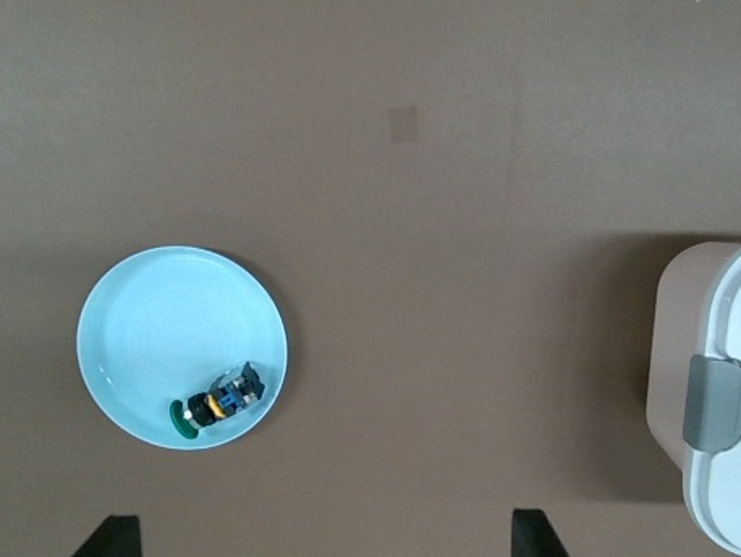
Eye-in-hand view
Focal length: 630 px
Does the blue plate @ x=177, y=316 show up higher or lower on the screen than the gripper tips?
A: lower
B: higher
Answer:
B
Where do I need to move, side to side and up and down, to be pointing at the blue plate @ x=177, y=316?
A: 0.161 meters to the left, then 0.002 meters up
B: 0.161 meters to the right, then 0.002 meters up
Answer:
A
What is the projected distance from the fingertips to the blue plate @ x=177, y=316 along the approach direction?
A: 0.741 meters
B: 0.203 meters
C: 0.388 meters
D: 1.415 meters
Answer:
C
